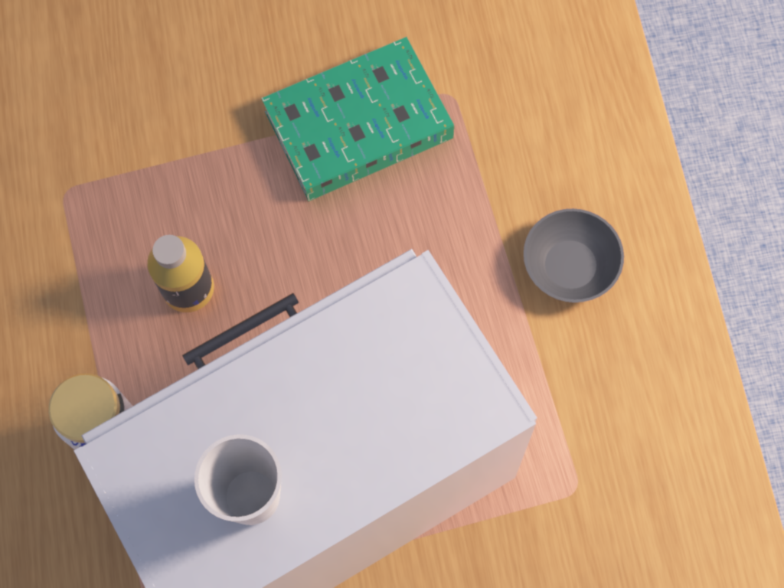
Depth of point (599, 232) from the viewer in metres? roughly 1.34 meters
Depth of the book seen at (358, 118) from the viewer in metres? roughly 1.37 meters
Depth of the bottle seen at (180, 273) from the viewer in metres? roughly 1.26 meters
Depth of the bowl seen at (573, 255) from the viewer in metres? roughly 1.35 meters
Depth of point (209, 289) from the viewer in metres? roughly 1.33 meters
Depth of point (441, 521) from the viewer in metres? roughly 1.26 meters
